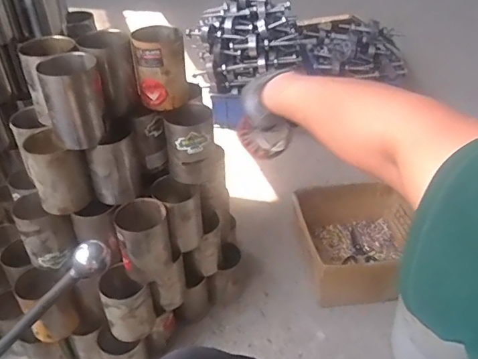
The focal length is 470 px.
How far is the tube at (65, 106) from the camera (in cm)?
76.4
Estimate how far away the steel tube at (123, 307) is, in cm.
90.3
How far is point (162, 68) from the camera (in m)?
0.815
